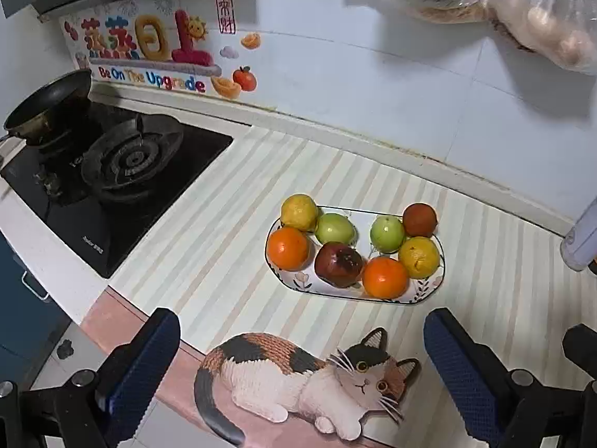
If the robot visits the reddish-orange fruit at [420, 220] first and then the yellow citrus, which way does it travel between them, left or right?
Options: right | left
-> left
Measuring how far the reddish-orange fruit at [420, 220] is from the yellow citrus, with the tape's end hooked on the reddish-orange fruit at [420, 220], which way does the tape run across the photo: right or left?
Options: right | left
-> left
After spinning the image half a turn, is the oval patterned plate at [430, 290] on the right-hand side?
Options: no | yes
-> no
